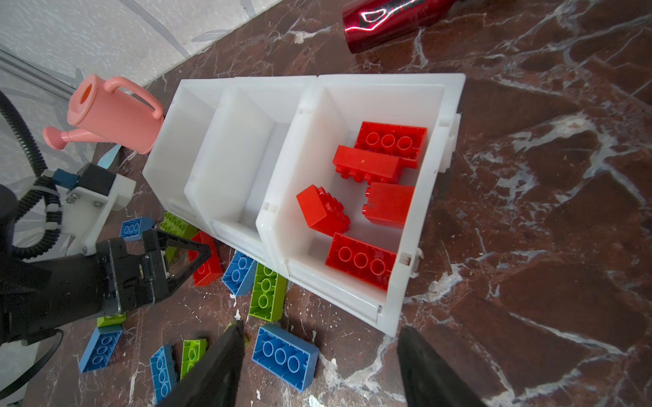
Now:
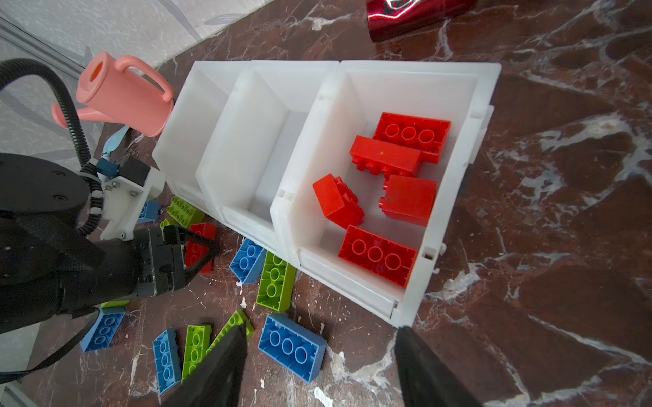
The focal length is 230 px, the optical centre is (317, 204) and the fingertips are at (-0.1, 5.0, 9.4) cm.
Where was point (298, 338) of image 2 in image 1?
[290, 347]
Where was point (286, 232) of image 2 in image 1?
[273, 244]
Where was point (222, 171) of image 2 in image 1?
[210, 186]
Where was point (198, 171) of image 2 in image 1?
[187, 186]
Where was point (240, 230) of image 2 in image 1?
[231, 243]
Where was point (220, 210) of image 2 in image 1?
[211, 224]
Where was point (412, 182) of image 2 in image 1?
[391, 188]
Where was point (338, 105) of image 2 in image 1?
[318, 118]
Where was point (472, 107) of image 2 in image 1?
[440, 116]
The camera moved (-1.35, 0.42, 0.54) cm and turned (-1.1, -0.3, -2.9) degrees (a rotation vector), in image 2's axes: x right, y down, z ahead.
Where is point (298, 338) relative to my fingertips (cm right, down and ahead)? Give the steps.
In image 1: (290, 347)
Lens distortion: small
Corrected for the turn = (290, 347) rotated by (1.1, 0.3, 2.9) degrees = (285, 339)
Parallax in x = 285 − 298 = -13 px
Pixels from centre = 285 − 317 = -32 px
Depth = (focal length × move right − pixels from centre × move ahead) / parallax = (230 × (-1.35) − (-32) × 0.54) / (-13) = (-310.5 − (-17.28)) / (-13) = -293.22 / (-13) = 22.6 cm
Right of the camera ≈ -1.8 cm
Down from the camera ≈ 12.4 cm
Offset = (right, down, depth) − fingertips = (-1.8, 12.4, 22.6) − (-0.1, 5.0, 9.4) = (-1.7, 7.4, 13.2) cm
Between the fingers? no
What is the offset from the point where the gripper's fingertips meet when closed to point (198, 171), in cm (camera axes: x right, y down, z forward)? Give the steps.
In image 1: (187, 186)
Lens distortion: small
Corrected for the turn = (187, 186) rotated by (1.1, 0.3, 2.9) degrees = (190, 175)
Parallax in x = 190 − 198 = -8 px, too small to triangulate
Estimated depth ≈ 25.8 cm
Right of the camera ≈ -13.3 cm
Down from the camera ≈ -3.5 cm
Offset = (right, down, depth) − fingertips = (-13.3, -3.5, 25.8) − (-0.1, 5.0, 9.4) = (-13.2, -8.5, 16.4) cm
Between the fingers? no
